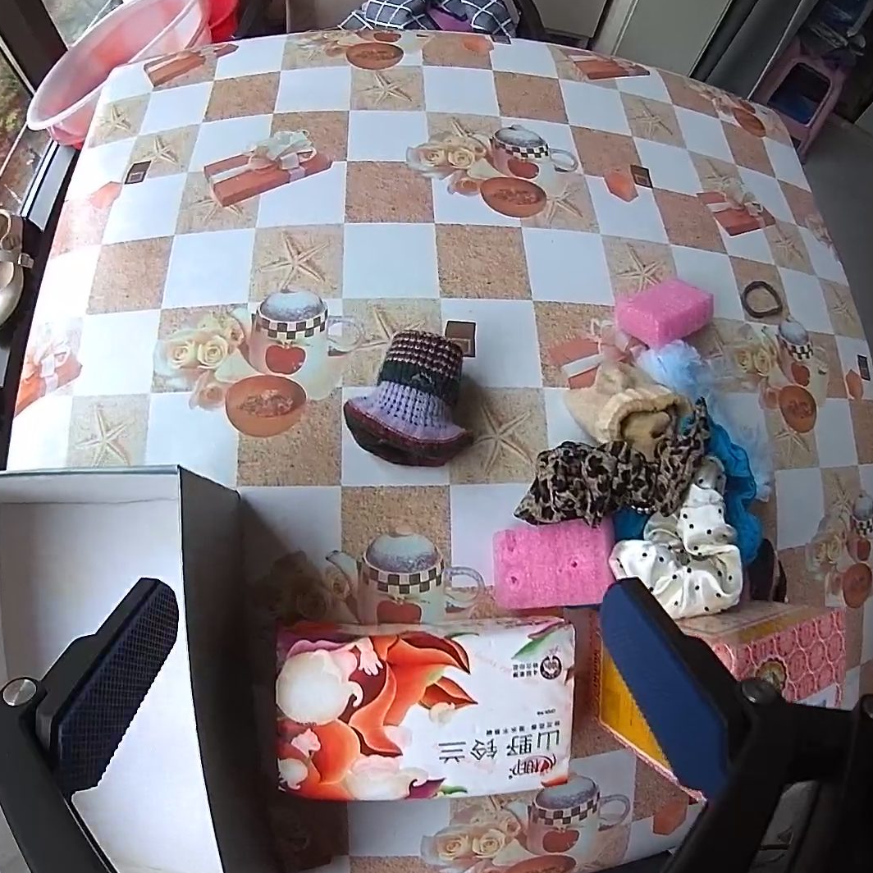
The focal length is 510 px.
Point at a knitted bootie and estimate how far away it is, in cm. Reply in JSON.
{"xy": [413, 404], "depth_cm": 28.5}
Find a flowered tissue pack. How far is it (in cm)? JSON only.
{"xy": [423, 700], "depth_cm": 22.0}
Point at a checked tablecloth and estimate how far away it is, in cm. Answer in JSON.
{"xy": [482, 125], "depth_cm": 39.7}
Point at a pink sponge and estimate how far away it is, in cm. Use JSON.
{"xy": [552, 564], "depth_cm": 27.4}
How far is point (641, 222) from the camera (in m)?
0.387
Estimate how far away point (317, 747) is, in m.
0.208
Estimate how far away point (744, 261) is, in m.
0.393
